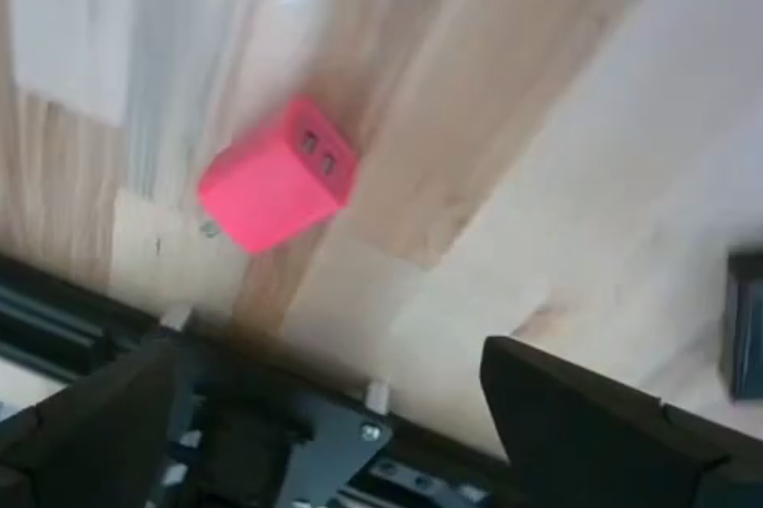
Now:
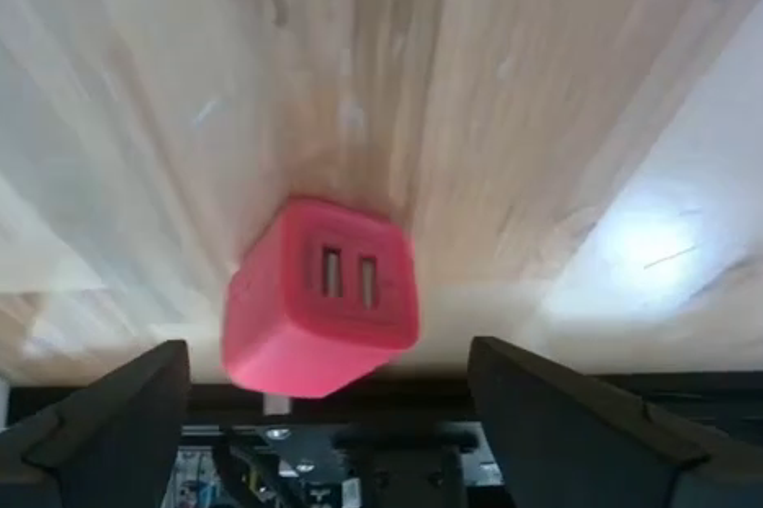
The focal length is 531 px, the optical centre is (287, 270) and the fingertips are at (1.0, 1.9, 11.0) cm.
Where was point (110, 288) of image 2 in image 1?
[123, 127]
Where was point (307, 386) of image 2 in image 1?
[257, 222]
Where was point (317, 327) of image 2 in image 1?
[294, 159]
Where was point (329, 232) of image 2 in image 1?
[315, 125]
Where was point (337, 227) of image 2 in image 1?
[321, 126]
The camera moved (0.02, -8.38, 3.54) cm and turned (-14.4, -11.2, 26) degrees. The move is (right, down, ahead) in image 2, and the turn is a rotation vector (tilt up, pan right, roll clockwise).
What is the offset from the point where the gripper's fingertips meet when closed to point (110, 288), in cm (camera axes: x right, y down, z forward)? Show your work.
Match in image 1: (123, 127)
Lens distortion: small
Without the rotation = (123, 127) rotated by (14.4, 11.2, -26) degrees = (143, 57)
Shift in y = 57 − 288 = -231 px
Pixels from centre = 57 − 270 = -213 px
Depth = (focal length × move down − pixels from centre × move ahead) / shift = (531 × (-8.38) − (-213) × 3.54) / (-231) = (-4449.78 − (-754.02)) / (-231) = -3695.76 / (-231) = 16.0 cm
Right of the camera = (x − centre x) × depth / focal length = (110 − 287) × 16.0 / 531 = -5.3 cm
Down from the camera = (y − centre y) × depth / focal length = (288 − 270) × 16.0 / 531 = 0.5 cm
Offset = (right, down, depth) − fingertips = (-5.3, 0.5, 16.0) − (1.0, 1.9, 11.0) = (-6.3, -1.4, 5.0) cm
Between the fingers? no
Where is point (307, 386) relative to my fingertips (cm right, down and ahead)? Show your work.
Match in image 1: (257, 222)
Lens distortion: small
Without the rotation = (257, 222) rotated by (14.4, 11.2, -26) degrees = (309, 81)
Shift in y = 81 − 386 = -305 px
Pixels from centre = 81 − 270 = -189 px
Depth = (focal length × move down − pixels from centre × move ahead) / shift = (531 × (-8.38) − (-189) × 3.54) / (-305) = (-4449.78 − (-669.06)) / (-305) = -3780.72 / (-305) = 12.4 cm
Right of the camera = (x − centre x) × depth / focal length = (307 − 287) × 12.4 / 531 = 0.5 cm
Down from the camera = (y − centre y) × depth / focal length = (386 − 270) × 12.4 / 531 = 2.7 cm
Offset = (right, down, depth) − fingertips = (0.5, 2.7, 12.4) − (1.0, 1.9, 11.0) = (-0.5, 0.8, 1.4) cm
Between the fingers? maybe
